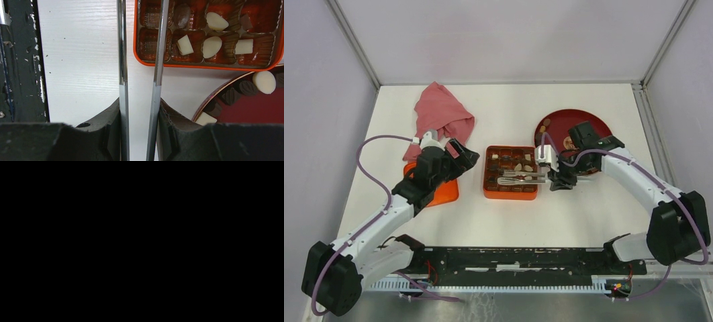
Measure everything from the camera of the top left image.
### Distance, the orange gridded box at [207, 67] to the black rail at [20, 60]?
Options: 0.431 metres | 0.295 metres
0.295 metres

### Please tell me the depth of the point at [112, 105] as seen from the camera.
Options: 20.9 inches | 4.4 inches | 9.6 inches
4.4 inches

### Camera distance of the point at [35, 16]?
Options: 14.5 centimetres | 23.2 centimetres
23.2 centimetres

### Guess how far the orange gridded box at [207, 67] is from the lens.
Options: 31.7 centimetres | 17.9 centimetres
17.9 centimetres

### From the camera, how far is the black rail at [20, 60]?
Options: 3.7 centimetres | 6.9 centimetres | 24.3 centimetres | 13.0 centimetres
24.3 centimetres

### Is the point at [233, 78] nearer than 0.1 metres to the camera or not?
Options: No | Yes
No

